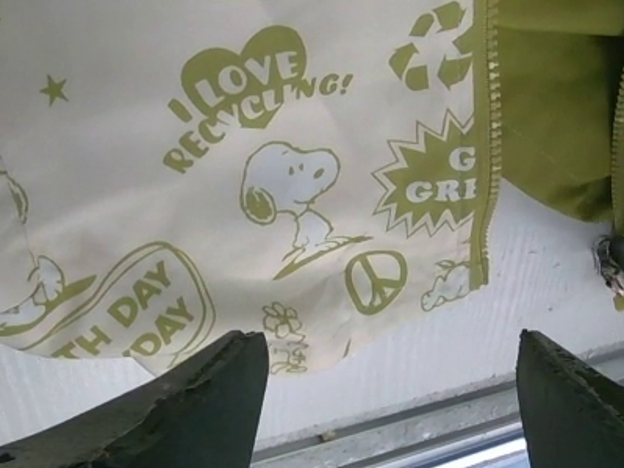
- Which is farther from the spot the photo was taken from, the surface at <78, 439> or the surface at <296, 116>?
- the surface at <296, 116>
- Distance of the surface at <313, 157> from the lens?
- 0.205 metres
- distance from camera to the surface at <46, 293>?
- 0.183 metres
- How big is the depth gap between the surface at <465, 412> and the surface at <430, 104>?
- 0.125 metres
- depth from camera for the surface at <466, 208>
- 0.239 metres
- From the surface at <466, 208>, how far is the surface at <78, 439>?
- 0.185 metres
